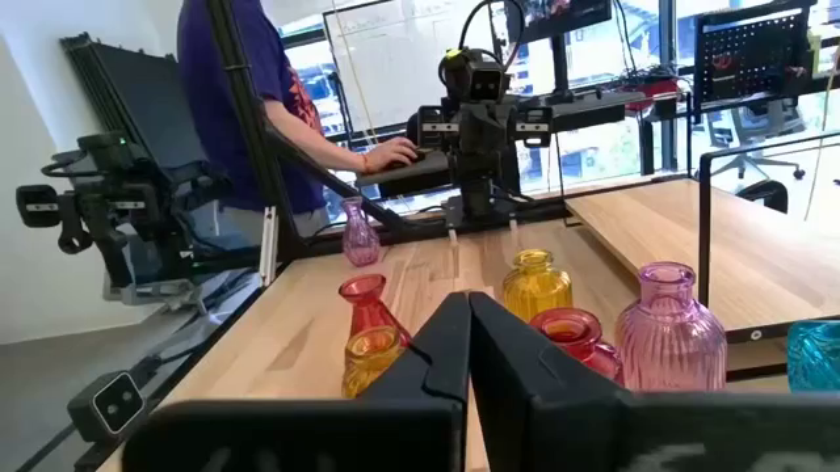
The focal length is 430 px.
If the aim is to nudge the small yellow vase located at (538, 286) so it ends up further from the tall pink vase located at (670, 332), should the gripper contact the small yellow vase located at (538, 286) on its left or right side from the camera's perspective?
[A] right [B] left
[A] right
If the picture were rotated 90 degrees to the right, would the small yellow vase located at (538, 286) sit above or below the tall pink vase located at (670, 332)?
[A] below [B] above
[B] above
